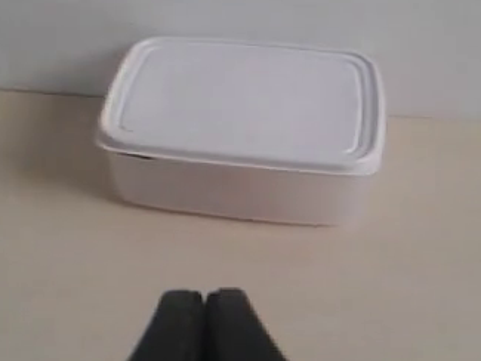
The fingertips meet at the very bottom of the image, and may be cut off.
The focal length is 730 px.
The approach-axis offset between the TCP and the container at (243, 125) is 37 centimeters.
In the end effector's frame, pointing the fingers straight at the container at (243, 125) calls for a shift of 3 centimeters to the right and 9 centimeters down.
